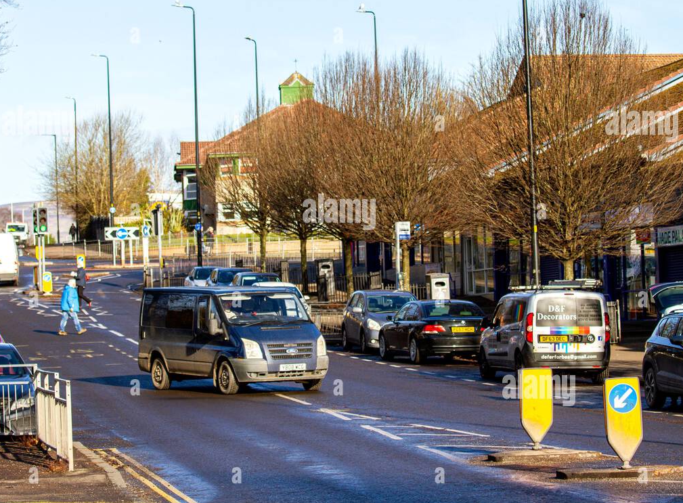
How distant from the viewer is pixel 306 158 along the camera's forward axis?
4972cm

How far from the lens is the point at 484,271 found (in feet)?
162

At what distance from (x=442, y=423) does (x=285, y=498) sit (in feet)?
21.8

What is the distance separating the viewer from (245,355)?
2117 centimetres

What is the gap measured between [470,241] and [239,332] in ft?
102

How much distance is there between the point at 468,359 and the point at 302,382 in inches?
347

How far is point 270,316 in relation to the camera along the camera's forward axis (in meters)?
22.0

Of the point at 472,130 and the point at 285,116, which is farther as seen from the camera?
the point at 285,116

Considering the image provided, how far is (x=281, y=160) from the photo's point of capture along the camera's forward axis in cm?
5166

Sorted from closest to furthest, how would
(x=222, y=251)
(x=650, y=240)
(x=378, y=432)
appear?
(x=378, y=432) → (x=650, y=240) → (x=222, y=251)

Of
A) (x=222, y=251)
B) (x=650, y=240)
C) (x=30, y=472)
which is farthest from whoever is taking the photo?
(x=222, y=251)

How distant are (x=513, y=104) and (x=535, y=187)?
341cm

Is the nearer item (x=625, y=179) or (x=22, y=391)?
(x=22, y=391)

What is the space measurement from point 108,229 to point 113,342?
36.4 m

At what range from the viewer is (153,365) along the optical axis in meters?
23.4

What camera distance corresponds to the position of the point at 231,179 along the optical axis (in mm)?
57748

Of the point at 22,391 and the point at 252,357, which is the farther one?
the point at 252,357

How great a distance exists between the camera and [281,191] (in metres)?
51.4

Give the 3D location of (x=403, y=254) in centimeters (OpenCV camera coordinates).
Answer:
(237, 13, 4473)

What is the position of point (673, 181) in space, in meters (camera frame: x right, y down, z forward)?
(9.10, -1.93, 31.88)

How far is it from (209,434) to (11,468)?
3.11 m

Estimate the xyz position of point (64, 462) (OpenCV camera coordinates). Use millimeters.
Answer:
(-3309, 2516, 13924)

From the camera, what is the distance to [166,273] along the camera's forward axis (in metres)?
63.4
